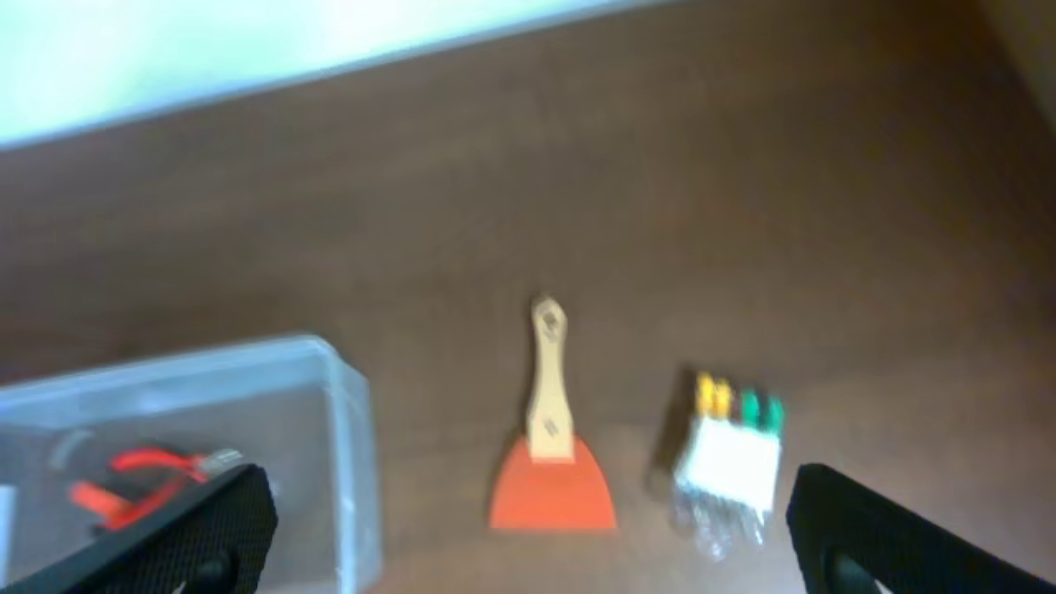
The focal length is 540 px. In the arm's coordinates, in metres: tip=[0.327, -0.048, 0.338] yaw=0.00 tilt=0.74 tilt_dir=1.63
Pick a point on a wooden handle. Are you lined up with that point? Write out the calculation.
Wooden handle: pixel (551, 438)
Where the gripper would land if it went straight down: (550, 473)
Error right in the image ≈ 0.002 m
Error up in the image ≈ 0.027 m
Image right, in the arm's axes = (cos(yaw), sin(yaw)) = (cos(0.00), sin(0.00)) = (1.000, 0.000)
Image up, in the arm's axes = (-sin(yaw), cos(yaw)) = (0.000, 1.000)
Move = error right × image right + error up × image up = 0.002 × (1.000, 0.000) + 0.027 × (0.000, 1.000) = (0.002, 0.027) m
New position = tip + move = (0.327, -0.048) + (0.002, 0.027) = (0.329, -0.021) m
Distance to move = √(0.002² + 0.027²) = 0.027 m
Lined up (within 0.02 m)? 0.027 ≥ 0.02, so no
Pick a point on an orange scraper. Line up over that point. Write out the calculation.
Orange scraper: pixel (551, 497)
Where the gripper would land if it went straight down: (550, 473)
Error right in the image ≈ 0.001 m
Error up in the image ≈ -0.018 m
Image right, in the arm's axes = (cos(yaw), sin(yaw)) = (cos(0.00), sin(0.00)) = (1.000, 0.000)
Image up, in the arm's axes = (-sin(yaw), cos(yaw)) = (0.000, 1.000)
Move = error right × image right + error up × image up = 0.001 × (1.000, 0.000) + (-0.018) × (0.000, 1.000) = (0.001, -0.018) m
New position = tip + move = (0.327, -0.048) + (0.001, -0.018) = (0.328, -0.066) m
Distance to move = √(0.001² + (-0.018)²) = 0.018 m
Lined up to begin with (within 0.02 m)? 0.018 < 0.02, so yes
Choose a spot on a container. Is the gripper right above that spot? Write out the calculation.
Container: pixel (269, 398)
Where the gripper would land if it went straight down: (550, 473)
Error right in the image ≈ -0.244 m
Error up in the image ≈ 0.060 m
Image right, in the arm's axes = (cos(yaw), sin(yaw)) = (cos(0.00), sin(0.00)) = (1.000, 0.000)
Image up, in the arm's axes = (-sin(yaw), cos(yaw)) = (0.000, 1.000)
Move = error right × image right + error up × image up = -0.244 × (1.000, 0.000) + 0.060 × (0.000, 1.000) = (-0.244, 0.060) m
New position = tip + move = (0.327, -0.048) + (-0.244, 0.060) = (0.083, 0.012) m
Distance to move = √((-0.244)² + 0.060²) = 0.251 m
Lined up (within 0.02 m)? 0.251 ≥ 0.02, so no
